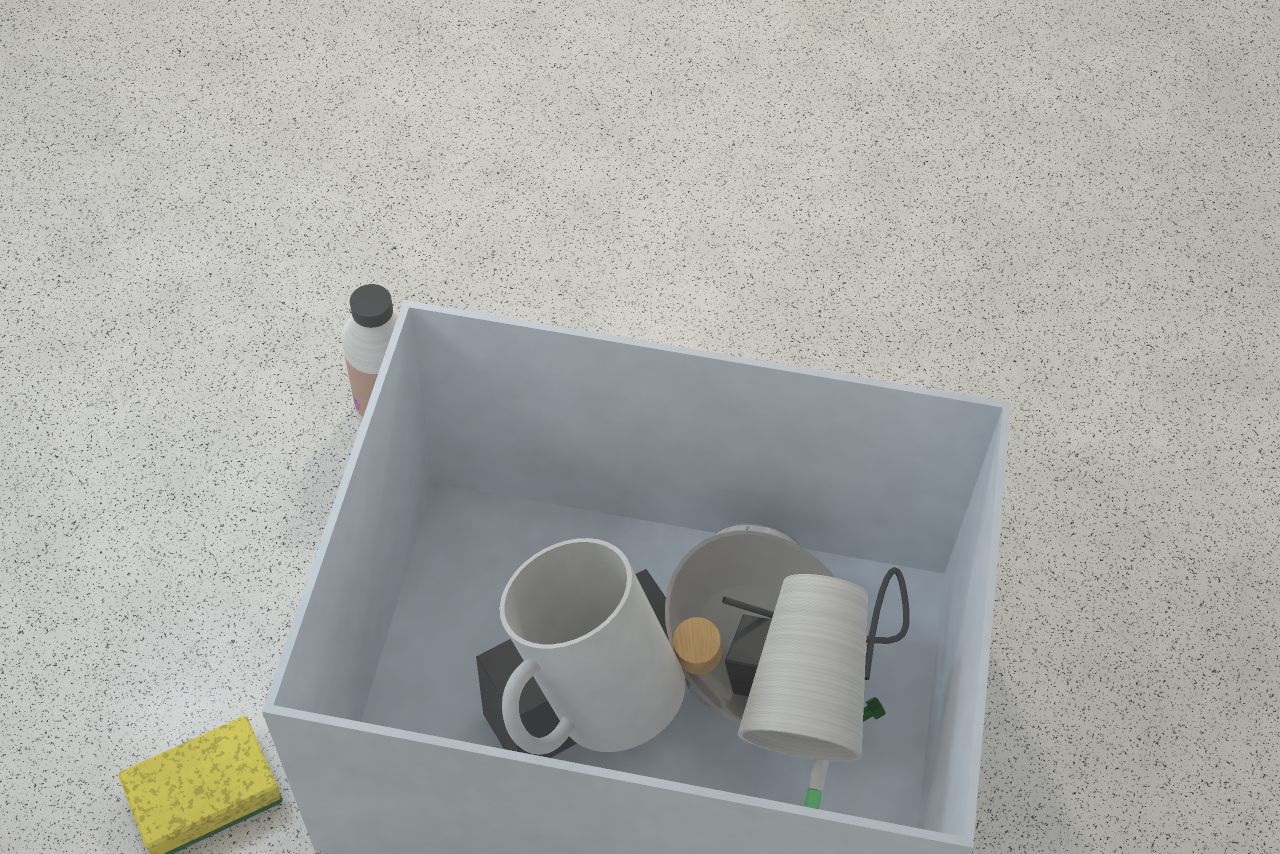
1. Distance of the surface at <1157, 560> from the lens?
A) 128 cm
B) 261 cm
A
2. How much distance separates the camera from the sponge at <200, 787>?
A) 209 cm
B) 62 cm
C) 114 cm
C
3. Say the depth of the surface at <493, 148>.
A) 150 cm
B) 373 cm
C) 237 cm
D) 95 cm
A
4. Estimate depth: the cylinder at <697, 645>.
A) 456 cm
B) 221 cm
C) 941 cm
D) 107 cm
D
